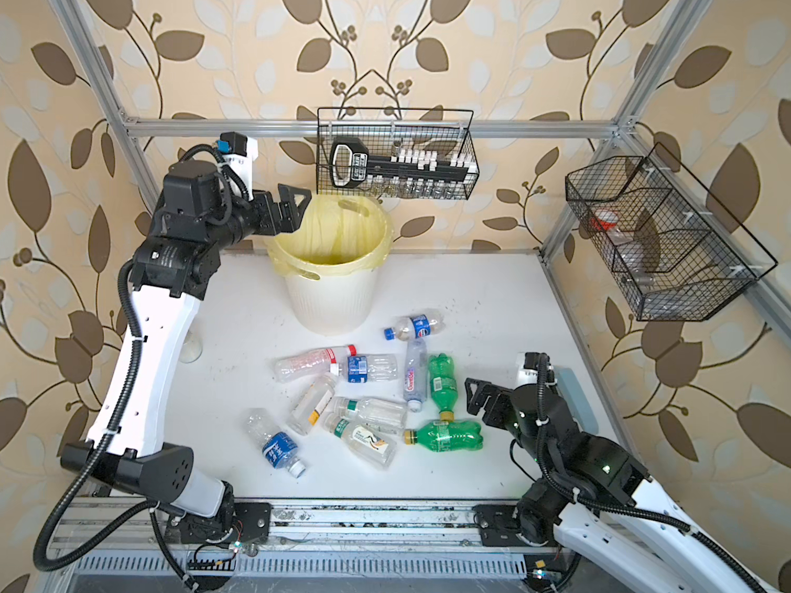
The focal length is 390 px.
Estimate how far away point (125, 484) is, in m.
0.39
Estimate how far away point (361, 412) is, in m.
0.89
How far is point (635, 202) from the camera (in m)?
0.86
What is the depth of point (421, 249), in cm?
123.3
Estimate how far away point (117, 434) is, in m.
0.40
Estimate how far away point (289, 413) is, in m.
0.89
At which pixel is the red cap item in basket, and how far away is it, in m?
(605, 219), 0.817 m
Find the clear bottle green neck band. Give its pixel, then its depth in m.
(385, 417), 0.877 m
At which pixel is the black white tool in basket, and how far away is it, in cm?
(353, 165), 85.3 cm
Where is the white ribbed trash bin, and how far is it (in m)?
(343, 304), 0.924 m
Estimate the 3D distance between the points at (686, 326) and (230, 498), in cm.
94.3
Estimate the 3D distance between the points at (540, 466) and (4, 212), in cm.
92.7
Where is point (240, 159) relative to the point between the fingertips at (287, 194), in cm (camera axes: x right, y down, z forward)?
-5.4, -2.6, -10.0
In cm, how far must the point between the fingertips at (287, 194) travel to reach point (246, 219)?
12.6
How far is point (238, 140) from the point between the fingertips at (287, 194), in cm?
13.6
